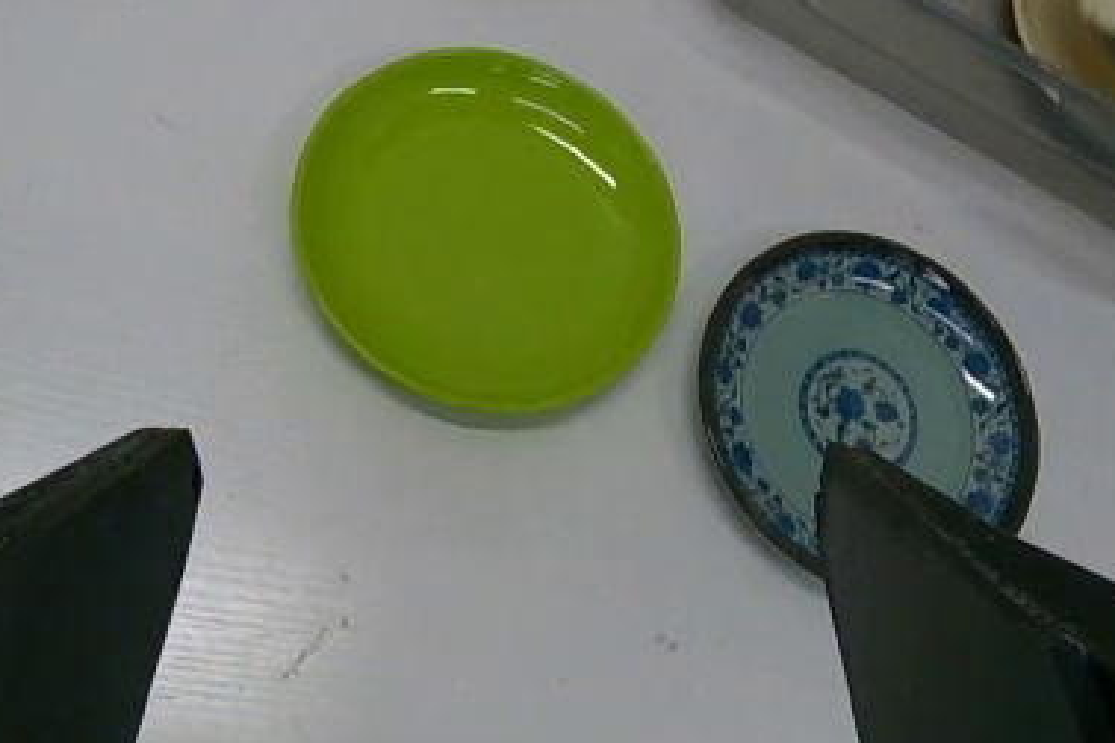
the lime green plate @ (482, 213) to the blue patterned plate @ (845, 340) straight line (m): 0.158
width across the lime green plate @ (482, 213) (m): 0.149
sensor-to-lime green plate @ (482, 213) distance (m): 0.451
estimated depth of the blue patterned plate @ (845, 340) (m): 0.477
